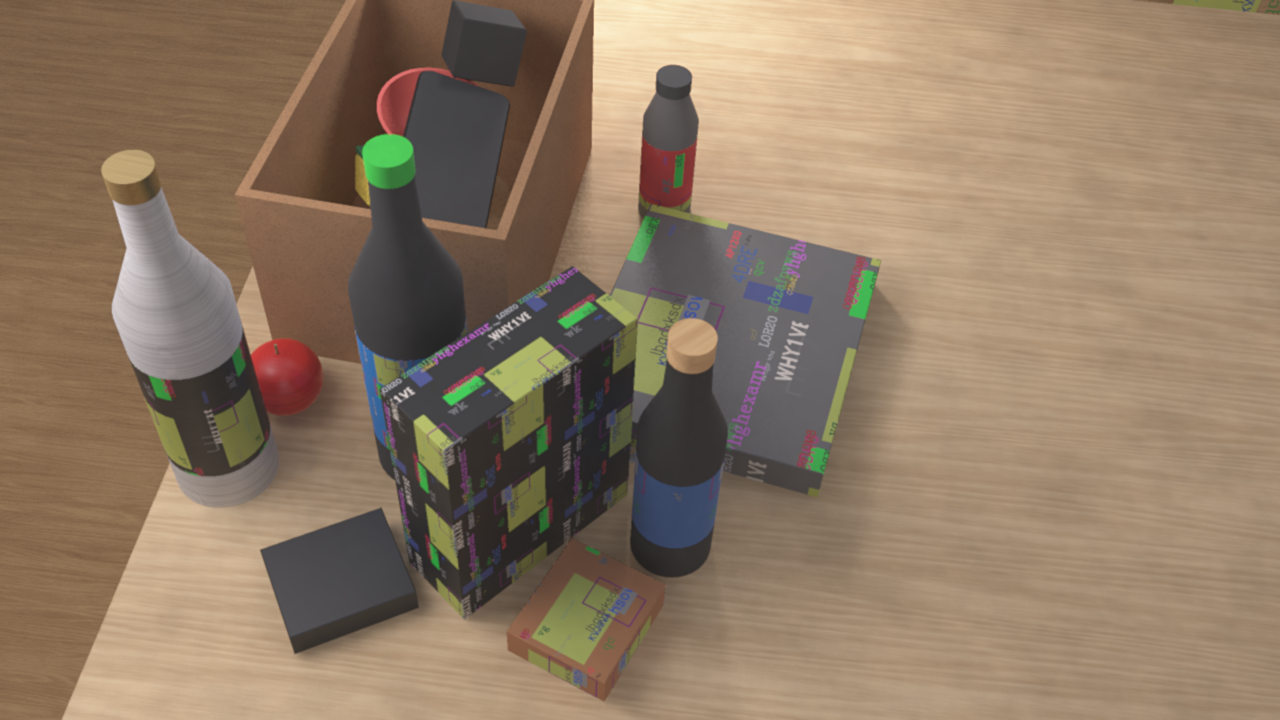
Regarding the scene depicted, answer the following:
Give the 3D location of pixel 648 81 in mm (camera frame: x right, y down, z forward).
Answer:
(8, -278, 1331)

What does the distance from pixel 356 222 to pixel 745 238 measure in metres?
0.352

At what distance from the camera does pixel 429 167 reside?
1023 mm

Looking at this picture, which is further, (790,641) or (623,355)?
(790,641)

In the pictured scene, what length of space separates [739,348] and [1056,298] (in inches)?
11.87

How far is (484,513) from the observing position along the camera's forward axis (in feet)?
2.832

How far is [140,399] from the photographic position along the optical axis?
6.297 feet

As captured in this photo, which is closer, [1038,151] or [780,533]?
[780,533]

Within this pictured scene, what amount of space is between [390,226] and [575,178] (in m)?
0.390

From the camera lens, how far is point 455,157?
103.8cm

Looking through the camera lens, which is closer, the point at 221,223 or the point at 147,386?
the point at 147,386

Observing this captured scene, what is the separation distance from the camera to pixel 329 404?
1054mm

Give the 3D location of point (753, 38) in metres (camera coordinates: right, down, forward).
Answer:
(0.118, -0.334, 1.384)

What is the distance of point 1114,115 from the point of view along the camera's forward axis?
132.7 centimetres

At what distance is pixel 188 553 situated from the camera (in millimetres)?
961

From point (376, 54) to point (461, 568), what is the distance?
1.721 ft

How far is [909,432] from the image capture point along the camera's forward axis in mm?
1060
